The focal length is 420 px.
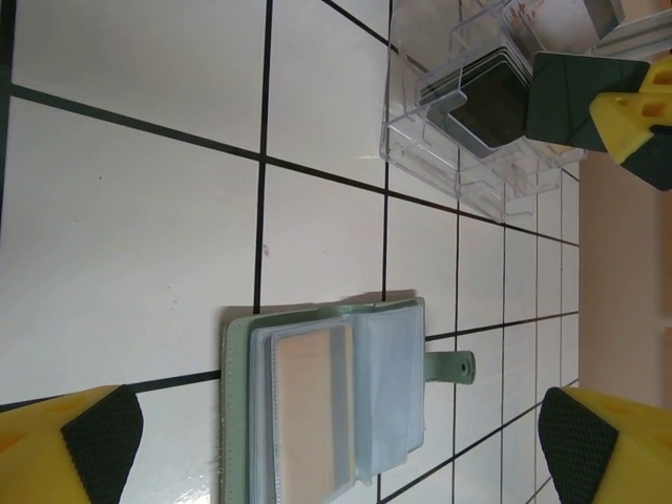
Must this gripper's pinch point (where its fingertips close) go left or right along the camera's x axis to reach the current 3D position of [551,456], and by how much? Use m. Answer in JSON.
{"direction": "right", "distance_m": 0.046}

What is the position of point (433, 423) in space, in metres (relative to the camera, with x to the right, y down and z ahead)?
(0.074, 0.127, 0.311)

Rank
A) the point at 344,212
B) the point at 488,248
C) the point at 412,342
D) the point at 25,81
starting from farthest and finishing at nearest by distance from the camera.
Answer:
the point at 488,248
the point at 412,342
the point at 344,212
the point at 25,81

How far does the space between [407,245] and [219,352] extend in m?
0.156

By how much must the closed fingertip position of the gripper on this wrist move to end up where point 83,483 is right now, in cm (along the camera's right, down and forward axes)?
(-4.7, 0.8, -1.9)

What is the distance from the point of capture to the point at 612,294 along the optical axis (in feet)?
2.102

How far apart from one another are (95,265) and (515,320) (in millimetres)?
404

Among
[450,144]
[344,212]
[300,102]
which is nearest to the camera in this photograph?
[300,102]

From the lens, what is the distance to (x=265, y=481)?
0.184m

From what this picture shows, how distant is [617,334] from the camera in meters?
0.633

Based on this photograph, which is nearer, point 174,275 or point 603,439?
point 603,439

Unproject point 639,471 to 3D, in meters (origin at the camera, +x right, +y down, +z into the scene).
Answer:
(0.048, 0.034, 0.064)

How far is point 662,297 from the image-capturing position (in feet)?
1.981

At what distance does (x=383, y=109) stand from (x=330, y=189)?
7.6cm

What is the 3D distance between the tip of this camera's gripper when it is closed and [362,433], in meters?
0.155

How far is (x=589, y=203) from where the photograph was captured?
0.668m

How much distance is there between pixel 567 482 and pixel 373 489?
20.5 cm

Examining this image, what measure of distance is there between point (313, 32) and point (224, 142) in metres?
0.090

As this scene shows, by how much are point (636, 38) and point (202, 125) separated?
738 millimetres

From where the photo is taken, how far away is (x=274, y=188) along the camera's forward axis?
205 mm

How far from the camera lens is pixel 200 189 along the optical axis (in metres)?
0.176

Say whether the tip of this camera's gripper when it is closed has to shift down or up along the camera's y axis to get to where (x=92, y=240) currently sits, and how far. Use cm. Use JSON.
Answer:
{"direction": "up", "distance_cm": 3.9}

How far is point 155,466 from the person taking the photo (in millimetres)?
161

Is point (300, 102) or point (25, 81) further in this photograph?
point (300, 102)

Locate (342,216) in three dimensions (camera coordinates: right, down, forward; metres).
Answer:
(0.005, -0.022, 0.241)

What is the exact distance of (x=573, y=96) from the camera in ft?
0.794

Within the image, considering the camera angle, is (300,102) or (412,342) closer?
(300,102)
